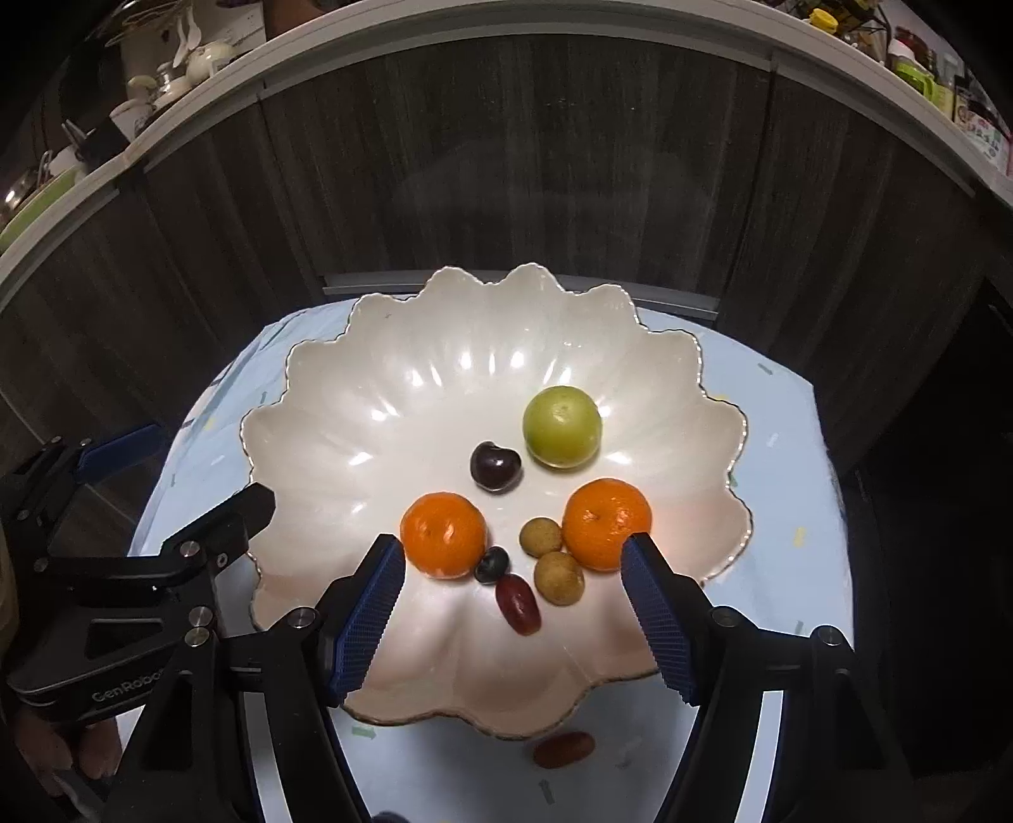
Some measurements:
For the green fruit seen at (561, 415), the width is 0.045m.
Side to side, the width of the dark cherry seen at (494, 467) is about 0.031m.
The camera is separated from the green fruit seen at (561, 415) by 0.216m.
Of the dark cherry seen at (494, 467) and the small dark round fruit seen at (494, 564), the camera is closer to the small dark round fruit.
